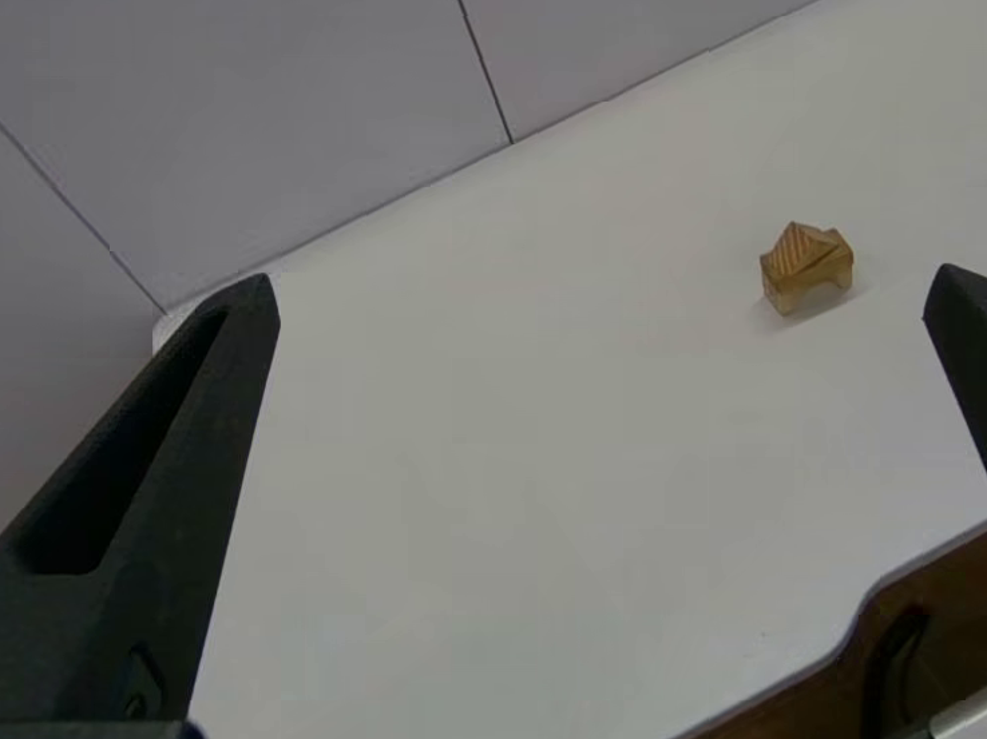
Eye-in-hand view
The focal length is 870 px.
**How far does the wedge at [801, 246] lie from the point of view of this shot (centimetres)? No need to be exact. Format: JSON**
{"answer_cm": 63}

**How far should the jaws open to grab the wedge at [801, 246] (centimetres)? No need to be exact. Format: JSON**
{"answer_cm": 7}

